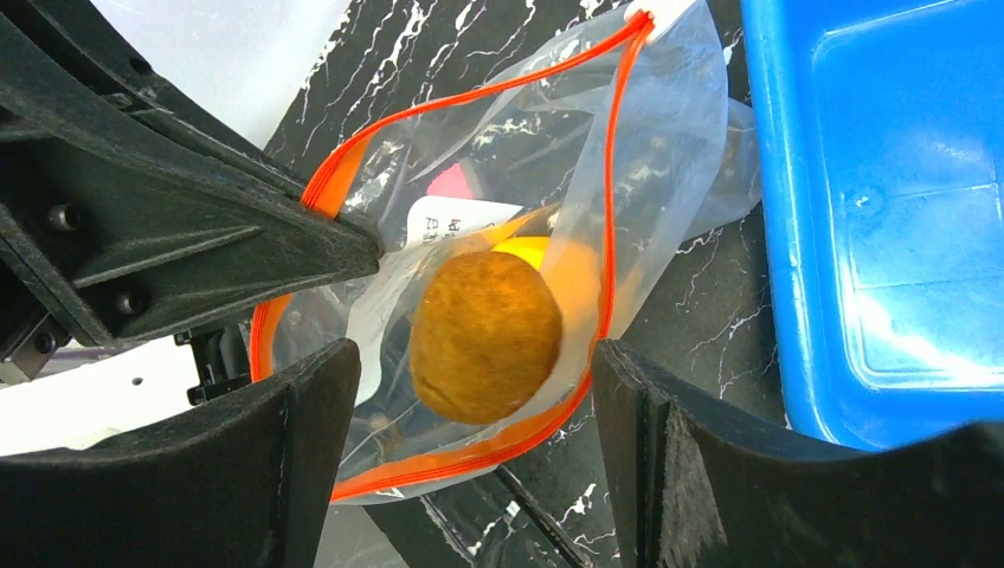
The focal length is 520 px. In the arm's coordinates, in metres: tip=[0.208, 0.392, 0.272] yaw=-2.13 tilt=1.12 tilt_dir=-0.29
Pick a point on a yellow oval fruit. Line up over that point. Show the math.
Yellow oval fruit: at (486, 330)
Spot straight below the gripper: (474, 348)
Offset right in the image ≈ 0.005 m
Offset up in the image ≈ 0.005 m
Image right, in the arm's axes = (cos(yaw), sin(yaw)) = (cos(-2.13), sin(-2.13)) = (-0.531, -0.848)
Image up, in the arm's axes = (-sin(yaw), cos(yaw)) = (0.848, -0.531)
Move = offset right * image right + offset up * image up = 0.005 * (-0.531, -0.848) + 0.005 * (0.848, -0.531) = (0.002, -0.007) m
New position = tip + move = (0.208, 0.392) + (0.002, -0.007) = (0.210, 0.385) m
Distance to move = sqrt(0.002^2 + (-0.007)^2) = 0.007 m
Lined up to begin with (within 0.02 m)? 0.007 < 0.02, so yes
